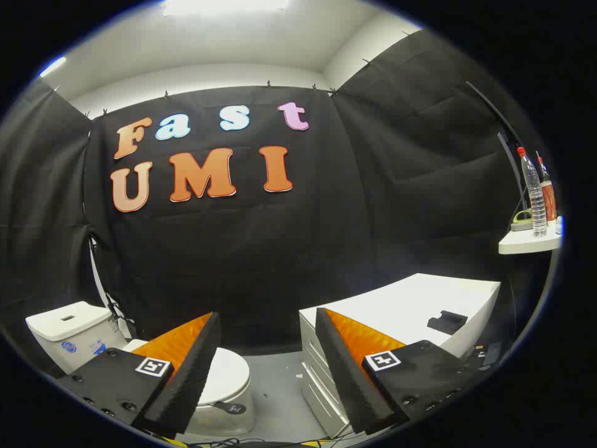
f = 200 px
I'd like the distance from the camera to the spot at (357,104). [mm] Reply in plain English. In this image, the depth of the spot at (357,104) is roughly 1134 millimetres.
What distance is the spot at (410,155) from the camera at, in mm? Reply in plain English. The spot at (410,155) is at a depth of 904 millimetres.
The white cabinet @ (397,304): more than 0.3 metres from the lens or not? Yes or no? yes
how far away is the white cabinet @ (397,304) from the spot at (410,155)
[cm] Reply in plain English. The segment joining the spot at (410,155) and the white cabinet @ (397,304) has a length of 86.0 centimetres.
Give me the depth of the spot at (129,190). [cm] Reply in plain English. Along the camera's viewing axis, the spot at (129,190) is 97.4 centimetres out.
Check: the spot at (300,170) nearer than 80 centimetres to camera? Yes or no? no
